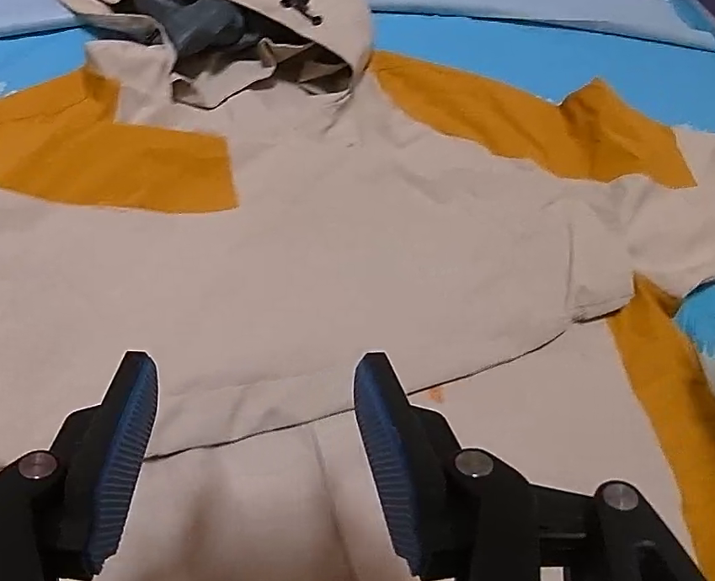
Q: What's the distance from my viewpoint to the spot at pixel 219,576?
1. 5.6 inches 2. 8.8 inches 3. 3.6 inches 4. 2.3 inches
A: 2.
Q: From where this photo was taken, how far away is the spot at pixel 477,445?
1. 56.8 inches 2. 11.5 inches 3. 33.3 inches 4. 19.6 inches
A: 2.
Q: Camera distance of the spot at pixel 339,420?
1. 7.6 inches 2. 3.5 inches 3. 11.1 inches 4. 5.1 inches
A: 3.
Q: Does the spot at pixel 412,140 appear closer to the camera than the spot at pixel 178,518 in this picture?
1. No 2. Yes
A: 1.
Q: Tell me the distance from the viewpoint to the spot at pixel 33,365.
1. 9.7 inches 2. 16.1 inches
A: 1.
Q: How much distance separates the camera from the spot at pixel 237,135?
1. 14.4 inches 2. 20.4 inches
A: 1.
